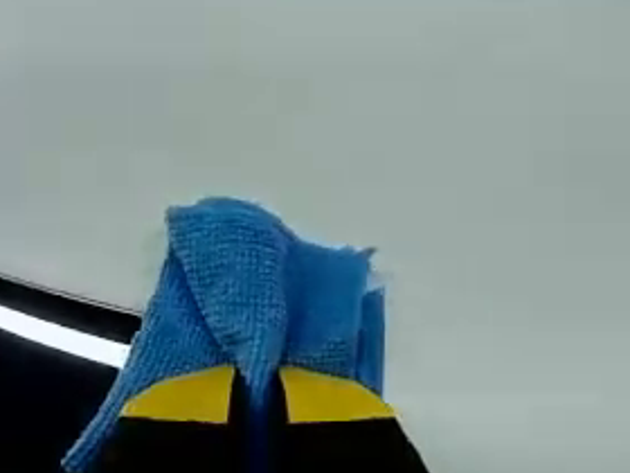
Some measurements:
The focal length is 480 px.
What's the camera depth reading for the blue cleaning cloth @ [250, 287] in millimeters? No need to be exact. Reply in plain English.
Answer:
115 mm, roughly.
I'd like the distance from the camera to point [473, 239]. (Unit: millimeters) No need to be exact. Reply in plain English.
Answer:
It's 165 mm away.
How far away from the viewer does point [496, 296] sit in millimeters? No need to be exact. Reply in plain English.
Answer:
154 mm or so.
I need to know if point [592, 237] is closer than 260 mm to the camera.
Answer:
Yes.
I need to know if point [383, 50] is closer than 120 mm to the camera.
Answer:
No.
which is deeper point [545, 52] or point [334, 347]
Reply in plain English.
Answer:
Point [545, 52] is further.
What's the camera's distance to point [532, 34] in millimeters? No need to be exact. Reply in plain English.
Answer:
Around 220 mm.
